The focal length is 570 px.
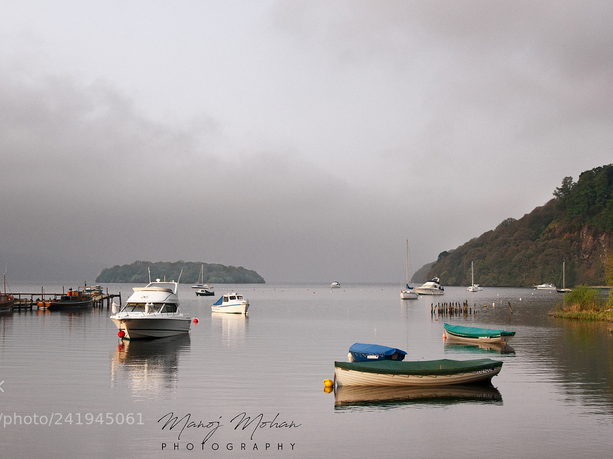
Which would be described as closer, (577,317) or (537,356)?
(537,356)

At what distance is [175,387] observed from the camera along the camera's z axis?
2574cm

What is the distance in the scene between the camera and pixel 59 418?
19713mm

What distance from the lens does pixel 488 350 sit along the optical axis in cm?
4112

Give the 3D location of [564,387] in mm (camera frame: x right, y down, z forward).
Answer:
(11665, 7174, 26208)

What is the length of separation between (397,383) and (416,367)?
1.07m

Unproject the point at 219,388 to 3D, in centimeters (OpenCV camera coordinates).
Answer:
(-395, 722, 2566)

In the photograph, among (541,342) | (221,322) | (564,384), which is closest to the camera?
(564,384)

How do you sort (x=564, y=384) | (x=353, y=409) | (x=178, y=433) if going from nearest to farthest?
1. (x=178, y=433)
2. (x=353, y=409)
3. (x=564, y=384)

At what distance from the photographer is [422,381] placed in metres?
25.0

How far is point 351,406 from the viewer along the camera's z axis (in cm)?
2224

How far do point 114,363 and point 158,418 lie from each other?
46.5 feet

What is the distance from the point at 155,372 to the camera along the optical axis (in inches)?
1177

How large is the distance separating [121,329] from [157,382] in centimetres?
1781

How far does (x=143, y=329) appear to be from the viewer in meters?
43.8

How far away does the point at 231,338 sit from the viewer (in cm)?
4886

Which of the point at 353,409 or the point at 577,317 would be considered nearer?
the point at 353,409

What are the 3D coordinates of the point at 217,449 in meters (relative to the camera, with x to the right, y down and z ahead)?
(-2.66, 6.57, 16.88)

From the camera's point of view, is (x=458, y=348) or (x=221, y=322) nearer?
(x=458, y=348)

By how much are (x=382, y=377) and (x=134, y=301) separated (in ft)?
84.5

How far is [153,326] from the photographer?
145 ft

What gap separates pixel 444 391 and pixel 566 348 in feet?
65.8

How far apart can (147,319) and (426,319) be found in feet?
140
